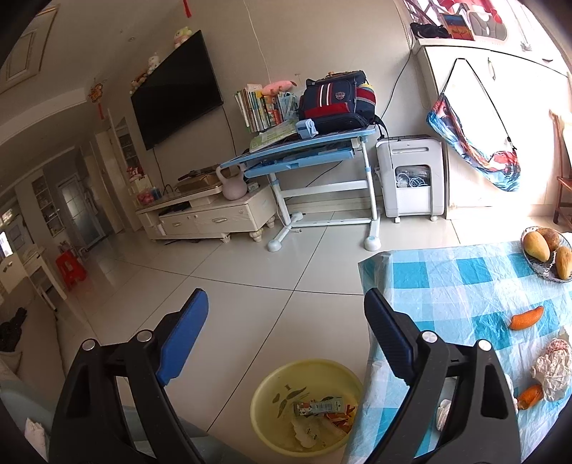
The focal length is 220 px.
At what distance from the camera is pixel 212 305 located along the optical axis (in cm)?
103.8

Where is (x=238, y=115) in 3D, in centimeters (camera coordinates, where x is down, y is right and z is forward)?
(-86.1, -34.3, 143.8)

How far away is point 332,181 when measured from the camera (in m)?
1.414

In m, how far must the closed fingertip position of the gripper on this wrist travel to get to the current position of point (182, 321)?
0.065

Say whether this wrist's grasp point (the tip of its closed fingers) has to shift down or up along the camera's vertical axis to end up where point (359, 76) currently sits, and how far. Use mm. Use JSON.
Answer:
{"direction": "up", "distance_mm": 757}

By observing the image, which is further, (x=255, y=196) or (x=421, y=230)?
(x=255, y=196)

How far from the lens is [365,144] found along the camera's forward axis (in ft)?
3.636

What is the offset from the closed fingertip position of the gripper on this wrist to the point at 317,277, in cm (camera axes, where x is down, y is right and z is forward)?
(17.6, 15.3, 87.9)

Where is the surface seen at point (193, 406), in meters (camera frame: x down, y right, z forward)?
(0.618, -0.322, 0.547)

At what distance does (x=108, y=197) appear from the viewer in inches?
126.28

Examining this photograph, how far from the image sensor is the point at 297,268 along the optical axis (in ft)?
3.678

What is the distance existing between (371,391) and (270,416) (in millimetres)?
335

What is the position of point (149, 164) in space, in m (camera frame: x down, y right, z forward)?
(-0.791, -1.588, 2.155)

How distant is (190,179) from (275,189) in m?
0.734

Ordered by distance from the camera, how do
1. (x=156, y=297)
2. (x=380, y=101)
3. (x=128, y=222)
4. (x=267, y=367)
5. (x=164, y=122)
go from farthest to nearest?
(x=128, y=222)
(x=164, y=122)
(x=156, y=297)
(x=380, y=101)
(x=267, y=367)

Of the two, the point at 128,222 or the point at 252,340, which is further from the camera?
the point at 128,222

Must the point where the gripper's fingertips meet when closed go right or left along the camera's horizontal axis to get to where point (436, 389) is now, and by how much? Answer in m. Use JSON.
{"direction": "right", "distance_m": 0.046}

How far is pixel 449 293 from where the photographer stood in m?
0.232

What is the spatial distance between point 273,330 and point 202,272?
743 mm

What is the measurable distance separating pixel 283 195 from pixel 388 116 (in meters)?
0.836

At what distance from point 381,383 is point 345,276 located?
0.807 m

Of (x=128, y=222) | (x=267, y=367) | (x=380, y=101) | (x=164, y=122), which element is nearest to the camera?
(x=267, y=367)

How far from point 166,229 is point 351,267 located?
5.672ft

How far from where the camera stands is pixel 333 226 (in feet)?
4.544

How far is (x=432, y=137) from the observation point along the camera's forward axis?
86.9cm

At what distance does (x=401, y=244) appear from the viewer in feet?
3.318

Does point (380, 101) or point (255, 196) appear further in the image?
point (255, 196)
